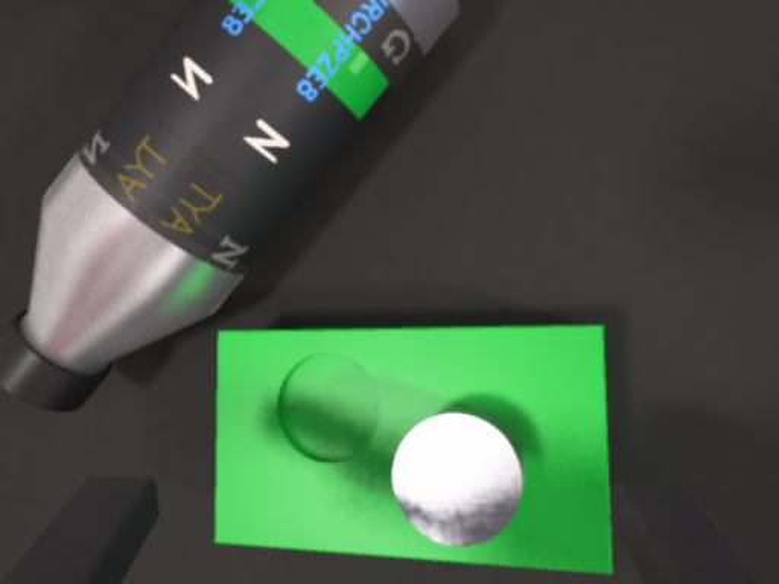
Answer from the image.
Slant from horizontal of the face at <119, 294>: 46°
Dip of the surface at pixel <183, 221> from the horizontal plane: 42°
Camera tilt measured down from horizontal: 75°
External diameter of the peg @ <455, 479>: 0.028 m
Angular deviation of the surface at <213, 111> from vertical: 69°
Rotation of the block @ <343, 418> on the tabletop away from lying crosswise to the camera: 0°
